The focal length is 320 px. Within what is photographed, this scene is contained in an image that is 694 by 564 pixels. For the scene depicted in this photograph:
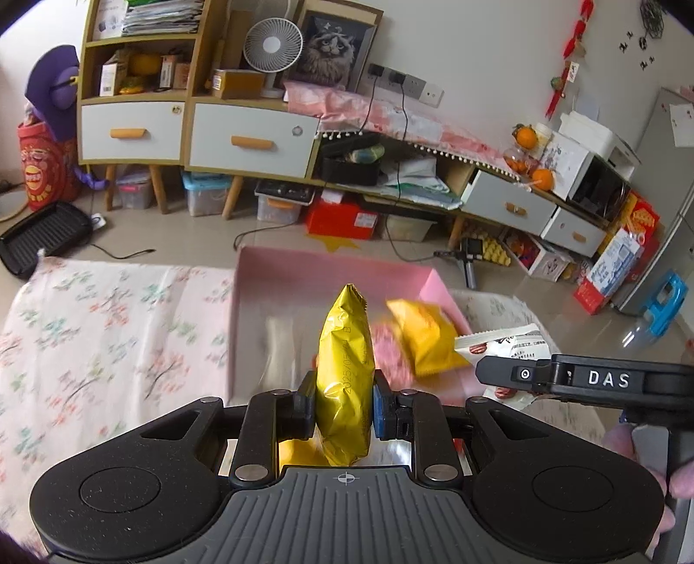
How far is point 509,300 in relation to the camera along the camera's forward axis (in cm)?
51.5

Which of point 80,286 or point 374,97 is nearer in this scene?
point 80,286

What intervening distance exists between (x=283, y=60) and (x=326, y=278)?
2.607ft

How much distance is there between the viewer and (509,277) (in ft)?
4.296

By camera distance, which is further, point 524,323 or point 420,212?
point 420,212

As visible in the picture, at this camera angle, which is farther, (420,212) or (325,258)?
(420,212)

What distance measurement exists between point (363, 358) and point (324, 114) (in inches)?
34.41

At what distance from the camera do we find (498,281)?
124.0 centimetres

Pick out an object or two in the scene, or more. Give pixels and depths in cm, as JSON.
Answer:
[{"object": "floral cloth", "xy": [109, 337], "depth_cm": 25.4}, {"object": "yellow bag", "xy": [427, 342], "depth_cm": 31.2}]

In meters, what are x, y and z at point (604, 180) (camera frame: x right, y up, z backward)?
(1.173, 0.548, -1.057)

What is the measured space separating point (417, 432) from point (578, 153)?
4.851ft

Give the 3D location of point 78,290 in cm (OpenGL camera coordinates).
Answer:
(-30.7, 1.1, -27.5)

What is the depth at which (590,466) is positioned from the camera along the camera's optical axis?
51 mm

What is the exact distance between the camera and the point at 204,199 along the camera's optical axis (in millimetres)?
953

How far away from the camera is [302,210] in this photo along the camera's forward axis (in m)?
1.108

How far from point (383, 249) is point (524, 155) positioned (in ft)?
2.610

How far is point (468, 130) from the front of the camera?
115.6 centimetres

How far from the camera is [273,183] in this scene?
969mm
